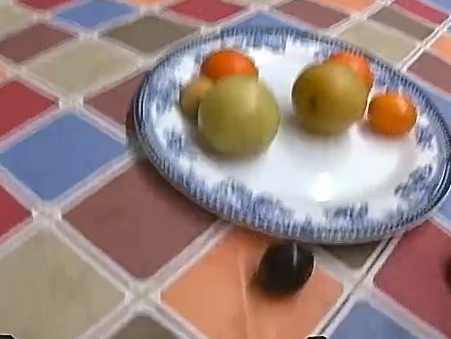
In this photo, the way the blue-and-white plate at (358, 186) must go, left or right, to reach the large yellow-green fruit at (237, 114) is left.
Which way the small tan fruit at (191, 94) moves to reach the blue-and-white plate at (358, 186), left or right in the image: right.
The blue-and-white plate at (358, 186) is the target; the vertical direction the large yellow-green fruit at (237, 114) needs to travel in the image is down.
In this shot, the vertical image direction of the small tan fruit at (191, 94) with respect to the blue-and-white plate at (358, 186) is up.
